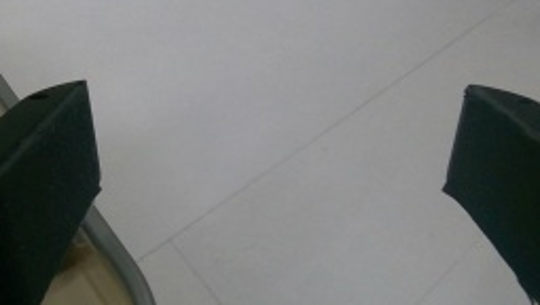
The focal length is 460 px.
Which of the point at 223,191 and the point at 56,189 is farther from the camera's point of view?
the point at 223,191

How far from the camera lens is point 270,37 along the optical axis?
0.294m

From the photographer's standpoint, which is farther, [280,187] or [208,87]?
[208,87]

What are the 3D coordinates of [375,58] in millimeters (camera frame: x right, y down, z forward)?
(66, -59, 294)

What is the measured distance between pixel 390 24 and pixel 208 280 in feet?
0.700

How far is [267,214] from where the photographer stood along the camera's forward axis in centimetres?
22.0

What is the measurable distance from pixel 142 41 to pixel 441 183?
19.1cm

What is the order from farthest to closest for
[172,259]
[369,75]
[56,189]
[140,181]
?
[369,75] → [140,181] → [172,259] → [56,189]

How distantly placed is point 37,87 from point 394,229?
205 mm

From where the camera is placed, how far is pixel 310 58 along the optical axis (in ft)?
0.941

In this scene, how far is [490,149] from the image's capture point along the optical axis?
0.302ft

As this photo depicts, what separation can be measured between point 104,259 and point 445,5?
0.309 meters

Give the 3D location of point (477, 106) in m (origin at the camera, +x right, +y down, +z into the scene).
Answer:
(0.042, -0.009, 0.095)

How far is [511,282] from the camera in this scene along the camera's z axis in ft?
0.705

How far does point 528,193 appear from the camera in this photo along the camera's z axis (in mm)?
83

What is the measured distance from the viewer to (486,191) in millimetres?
94

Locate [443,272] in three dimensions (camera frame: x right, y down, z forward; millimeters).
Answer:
(79, 55, 214)

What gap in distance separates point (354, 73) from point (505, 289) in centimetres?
14.2

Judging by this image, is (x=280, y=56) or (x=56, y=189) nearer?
(x=56, y=189)

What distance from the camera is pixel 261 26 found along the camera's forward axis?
0.983ft

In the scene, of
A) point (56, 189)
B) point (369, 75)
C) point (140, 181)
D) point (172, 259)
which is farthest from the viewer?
point (369, 75)

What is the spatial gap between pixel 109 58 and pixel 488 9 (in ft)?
0.870

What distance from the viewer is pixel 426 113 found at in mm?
271
